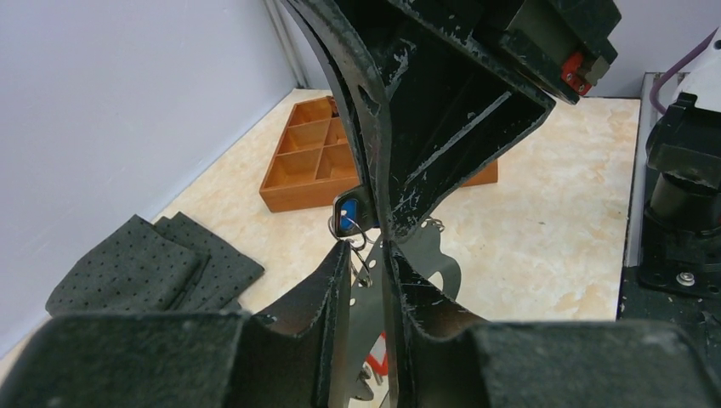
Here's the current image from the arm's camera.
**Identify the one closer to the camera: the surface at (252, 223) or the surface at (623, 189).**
The surface at (623, 189)

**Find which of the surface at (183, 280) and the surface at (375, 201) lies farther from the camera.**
The surface at (183, 280)

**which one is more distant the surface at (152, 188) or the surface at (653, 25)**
The surface at (152, 188)

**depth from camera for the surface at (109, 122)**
0.604 meters

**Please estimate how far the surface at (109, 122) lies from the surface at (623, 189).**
0.769 meters

